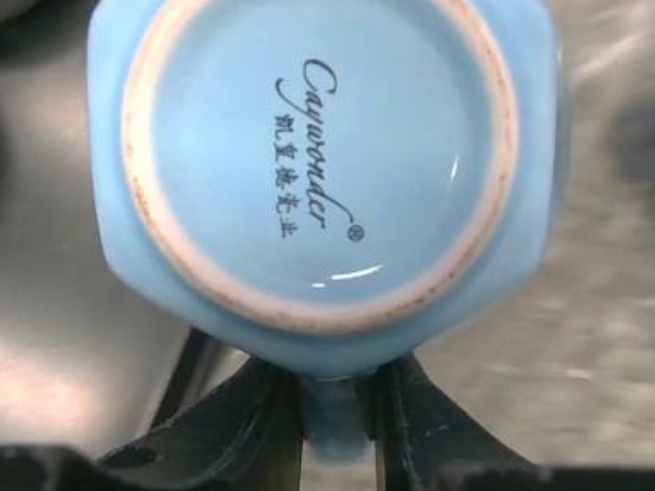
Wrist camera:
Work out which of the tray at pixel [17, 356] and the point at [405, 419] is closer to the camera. The point at [405, 419] is in front.
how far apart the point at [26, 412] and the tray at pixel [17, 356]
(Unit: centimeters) Straight line: 2.6 cm.
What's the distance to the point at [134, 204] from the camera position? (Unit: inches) It's 3.1 in away.
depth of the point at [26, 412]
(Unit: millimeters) The depth is 312 mm.
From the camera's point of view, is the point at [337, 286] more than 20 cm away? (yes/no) no
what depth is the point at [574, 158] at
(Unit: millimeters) 359 mm from the camera.
